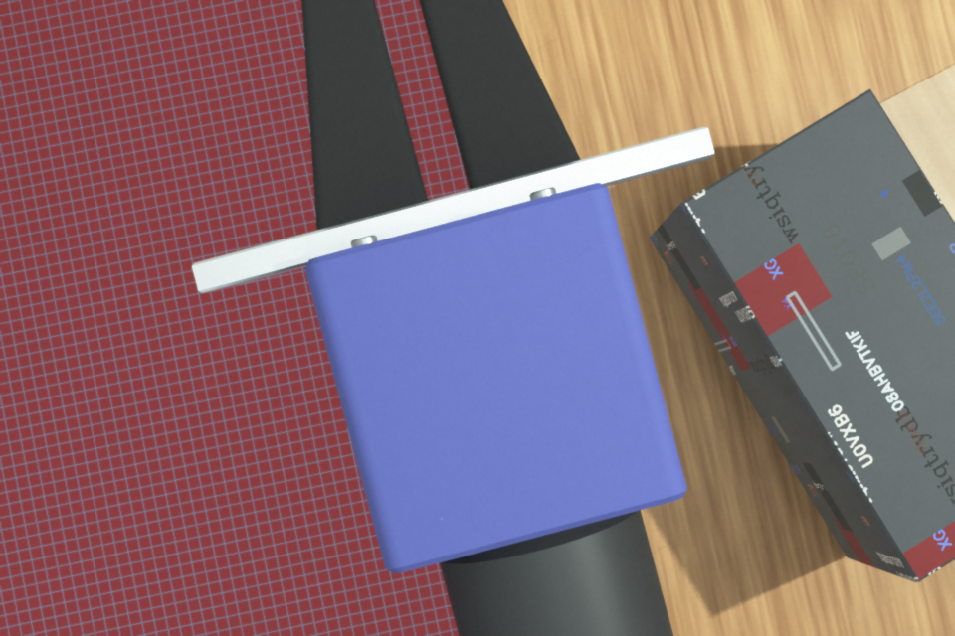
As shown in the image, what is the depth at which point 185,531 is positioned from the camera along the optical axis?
1420mm

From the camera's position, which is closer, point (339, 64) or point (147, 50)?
point (339, 64)

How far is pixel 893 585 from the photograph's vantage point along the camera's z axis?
507mm

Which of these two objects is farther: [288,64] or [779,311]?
[288,64]

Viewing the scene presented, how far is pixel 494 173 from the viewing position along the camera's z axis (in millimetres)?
286

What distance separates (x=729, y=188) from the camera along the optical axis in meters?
0.432

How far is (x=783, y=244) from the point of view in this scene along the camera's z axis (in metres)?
0.431

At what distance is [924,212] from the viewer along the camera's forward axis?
43.2 cm

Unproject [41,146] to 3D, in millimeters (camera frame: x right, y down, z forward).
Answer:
(-426, -168, 1447)

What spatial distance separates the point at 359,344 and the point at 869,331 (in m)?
0.212

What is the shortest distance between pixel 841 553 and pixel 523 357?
27.8 cm

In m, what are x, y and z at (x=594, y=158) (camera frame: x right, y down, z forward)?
(0.023, -0.031, 0.286)

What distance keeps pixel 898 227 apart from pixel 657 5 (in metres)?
0.136

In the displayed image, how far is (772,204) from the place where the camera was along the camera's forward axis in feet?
1.417

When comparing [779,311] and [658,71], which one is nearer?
[779,311]

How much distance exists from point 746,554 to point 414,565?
0.264 meters

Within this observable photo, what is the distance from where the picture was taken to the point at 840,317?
429 mm
